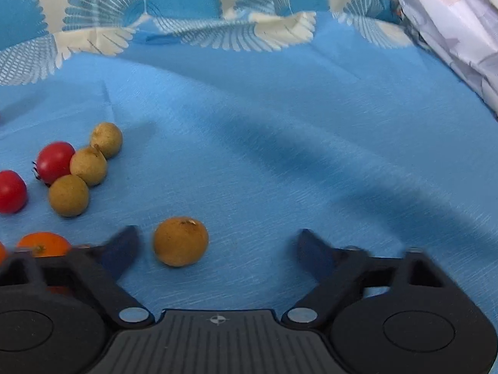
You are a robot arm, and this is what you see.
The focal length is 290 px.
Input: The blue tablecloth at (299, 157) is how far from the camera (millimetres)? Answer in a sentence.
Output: The blue tablecloth at (299, 157) sits 172 mm from the camera.
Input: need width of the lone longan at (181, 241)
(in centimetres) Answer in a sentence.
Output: To grasp the lone longan at (181, 241), the gripper must open about 2.8 cm.
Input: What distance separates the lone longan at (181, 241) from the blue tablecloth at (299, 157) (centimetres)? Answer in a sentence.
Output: The direct distance between the lone longan at (181, 241) and the blue tablecloth at (299, 157) works out to 8.9 cm.
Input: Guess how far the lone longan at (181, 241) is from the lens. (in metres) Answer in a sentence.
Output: The depth of the lone longan at (181, 241) is 0.130 m.
